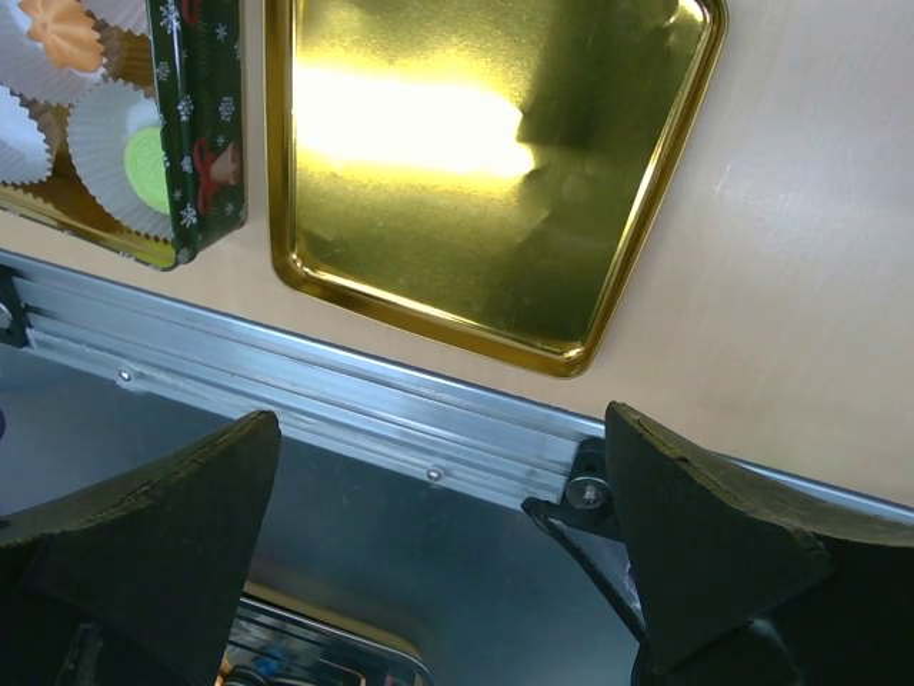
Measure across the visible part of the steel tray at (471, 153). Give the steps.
Actual size ≈ 18.8 cm
Edge pixels: (269, 187), (664, 187)
Apparent size = 664 - 269 = 395 px
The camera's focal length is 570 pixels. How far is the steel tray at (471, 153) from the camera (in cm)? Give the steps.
Distance = focal length · actual size / apparent size = 570 · 18.8 / 395 = 27.1 cm
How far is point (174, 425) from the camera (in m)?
0.43
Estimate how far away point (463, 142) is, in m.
0.25
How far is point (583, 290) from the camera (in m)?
0.27
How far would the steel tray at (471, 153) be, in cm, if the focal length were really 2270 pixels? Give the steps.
Distance = focal length · actual size / apparent size = 2270 · 18.8 / 395 = 108.0 cm
